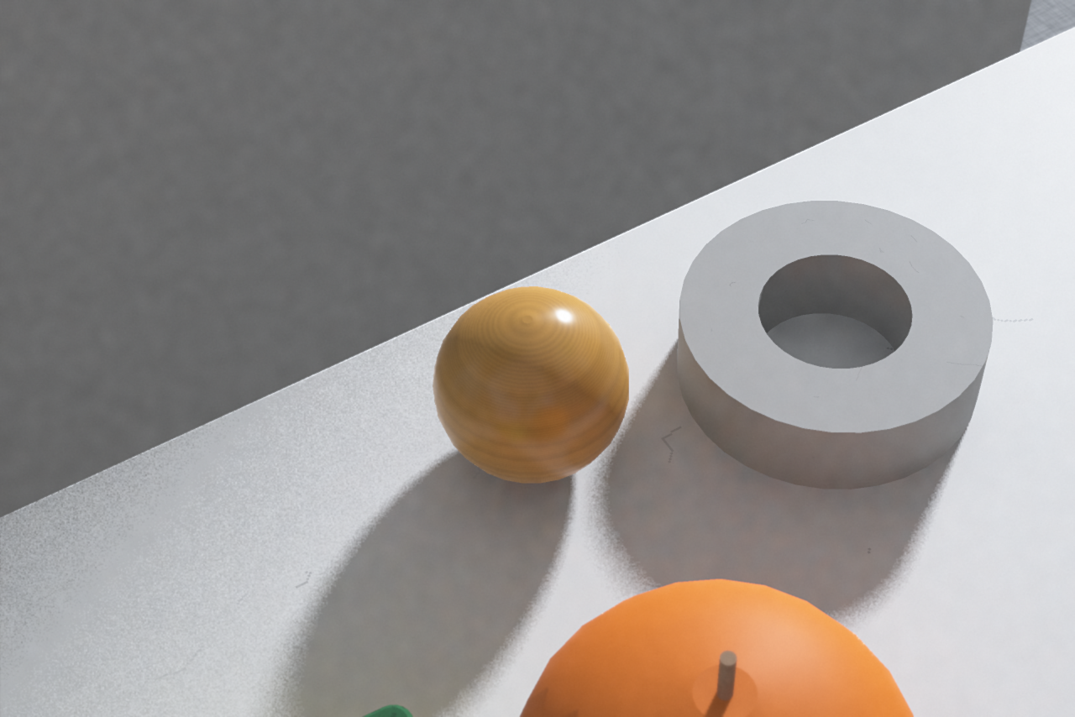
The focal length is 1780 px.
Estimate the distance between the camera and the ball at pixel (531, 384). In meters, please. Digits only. 0.340
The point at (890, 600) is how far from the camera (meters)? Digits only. 0.347
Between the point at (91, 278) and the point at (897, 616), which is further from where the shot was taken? point at (91, 278)
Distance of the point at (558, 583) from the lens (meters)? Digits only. 0.352
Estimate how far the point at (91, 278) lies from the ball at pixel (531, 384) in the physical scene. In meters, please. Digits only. 0.458
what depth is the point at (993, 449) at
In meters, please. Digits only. 0.370
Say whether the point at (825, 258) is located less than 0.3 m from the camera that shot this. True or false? False
